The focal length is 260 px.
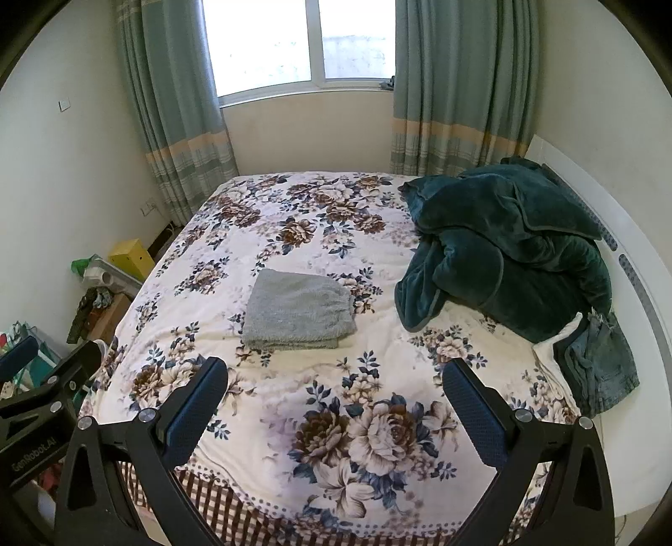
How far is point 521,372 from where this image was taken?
0.574 metres

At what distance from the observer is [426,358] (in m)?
0.646

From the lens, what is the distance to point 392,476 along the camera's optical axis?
1.477 feet

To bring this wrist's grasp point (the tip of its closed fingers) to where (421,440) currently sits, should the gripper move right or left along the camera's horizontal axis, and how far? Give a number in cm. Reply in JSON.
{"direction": "right", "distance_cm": 20.4}

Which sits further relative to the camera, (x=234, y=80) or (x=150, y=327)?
(x=234, y=80)

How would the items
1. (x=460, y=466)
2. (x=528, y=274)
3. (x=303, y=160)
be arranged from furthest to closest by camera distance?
(x=303, y=160) → (x=528, y=274) → (x=460, y=466)

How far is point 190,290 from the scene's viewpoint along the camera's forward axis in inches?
33.45

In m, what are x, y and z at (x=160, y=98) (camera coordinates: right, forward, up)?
(-1.161, 1.055, 1.247)

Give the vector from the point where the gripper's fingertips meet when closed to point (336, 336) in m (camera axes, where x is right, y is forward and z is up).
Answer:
(0.003, 0.534, -0.095)

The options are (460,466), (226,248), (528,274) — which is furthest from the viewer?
(226,248)

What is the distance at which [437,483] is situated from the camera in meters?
0.421

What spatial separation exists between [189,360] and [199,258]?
0.474m

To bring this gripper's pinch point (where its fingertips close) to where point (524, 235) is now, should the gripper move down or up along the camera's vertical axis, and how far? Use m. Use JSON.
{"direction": "up", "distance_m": 0.185}

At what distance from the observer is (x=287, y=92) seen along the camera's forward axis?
1.258 metres

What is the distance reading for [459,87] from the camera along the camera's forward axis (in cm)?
96.4

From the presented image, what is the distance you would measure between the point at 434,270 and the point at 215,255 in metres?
0.823

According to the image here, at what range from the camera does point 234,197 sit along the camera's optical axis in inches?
50.78

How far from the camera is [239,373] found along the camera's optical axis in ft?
2.084

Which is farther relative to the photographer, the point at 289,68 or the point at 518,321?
the point at 289,68

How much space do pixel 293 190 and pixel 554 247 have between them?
1.193 meters

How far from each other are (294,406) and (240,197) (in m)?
1.129

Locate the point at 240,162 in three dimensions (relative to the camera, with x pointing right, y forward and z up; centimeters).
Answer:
(-66.8, 158.2, 87.2)

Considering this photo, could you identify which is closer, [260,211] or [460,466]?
[460,466]

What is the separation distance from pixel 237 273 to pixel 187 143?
48.94 inches

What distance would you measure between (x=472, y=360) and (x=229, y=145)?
1.806m

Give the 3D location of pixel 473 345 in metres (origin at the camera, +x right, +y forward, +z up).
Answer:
(0.399, 0.654, -0.173)

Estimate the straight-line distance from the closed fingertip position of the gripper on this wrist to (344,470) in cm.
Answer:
50.8
